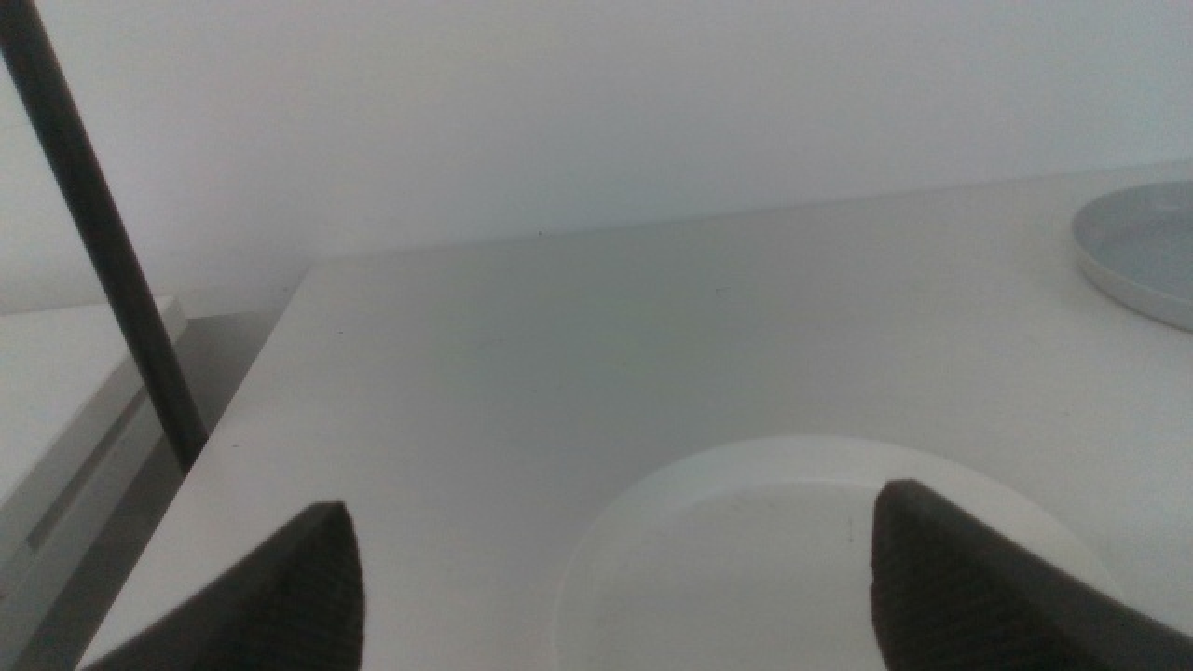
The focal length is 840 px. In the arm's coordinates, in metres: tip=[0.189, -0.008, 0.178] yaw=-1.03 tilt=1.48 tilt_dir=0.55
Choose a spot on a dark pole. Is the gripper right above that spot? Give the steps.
Dark pole: at (40, 81)
Where the gripper would land: below the image
Offset right in the image ≈ -0.238 m
Offset up in the image ≈ 0.282 m
Image right, in the arm's axes = (cos(yaw), sin(yaw)) = (cos(-1.03), sin(-1.03)) = (0.515, -0.857)
Image up, in the arm's axes = (-sin(yaw), cos(yaw)) = (0.857, 0.515)
Move = offset right · image right + offset up · image up = -0.238 · (0.515, -0.857) + 0.282 · (0.857, 0.515) = (0.119, 0.349) m
Target = tip + move = (0.189, -0.008) + (0.119, 0.349) = (0.308, 0.341) m
Length of the move = √(0.119² + 0.349²) = 0.369 m
Lined up (within 0.02 m)? 0.369 ≥ 0.02, so no
